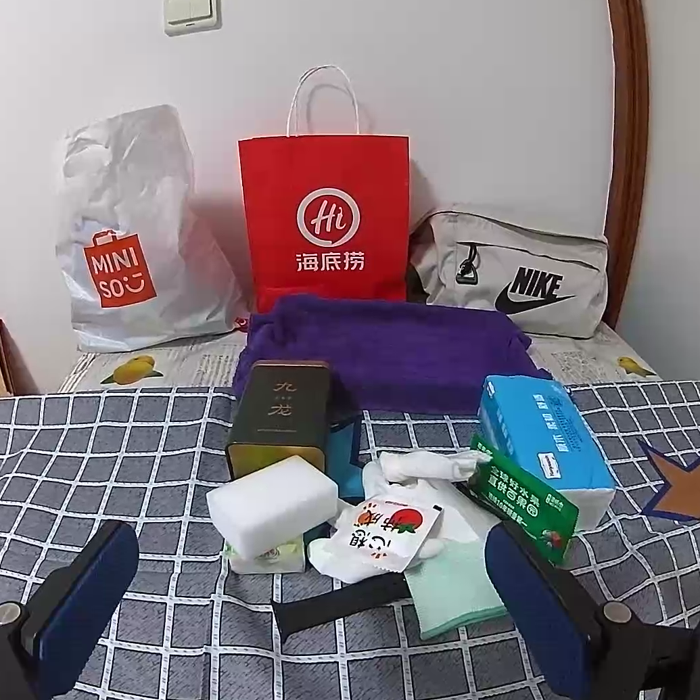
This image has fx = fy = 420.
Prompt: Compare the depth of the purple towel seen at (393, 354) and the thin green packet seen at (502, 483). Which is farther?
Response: The purple towel is farther.

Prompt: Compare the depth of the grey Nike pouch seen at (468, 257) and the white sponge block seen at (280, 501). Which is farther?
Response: The grey Nike pouch is farther.

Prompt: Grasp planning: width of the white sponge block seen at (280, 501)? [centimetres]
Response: Around 5.4 cm across.

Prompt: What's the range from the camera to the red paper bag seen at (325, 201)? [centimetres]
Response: About 51.4 cm.

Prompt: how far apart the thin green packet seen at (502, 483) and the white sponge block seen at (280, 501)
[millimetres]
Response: Best guess: 171 mm.

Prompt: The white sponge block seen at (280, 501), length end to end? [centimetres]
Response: Best guess, 8.5 cm.

